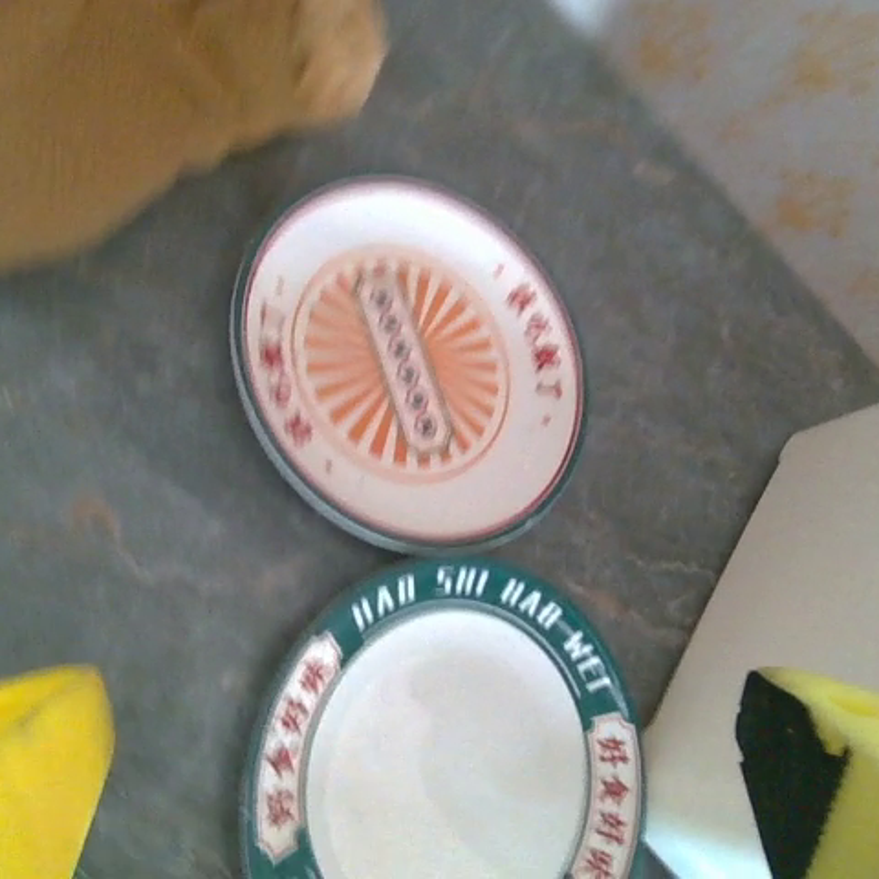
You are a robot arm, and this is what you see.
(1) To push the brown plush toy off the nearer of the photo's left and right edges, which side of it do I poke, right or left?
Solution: right
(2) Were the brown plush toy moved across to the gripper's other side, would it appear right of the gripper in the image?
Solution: yes
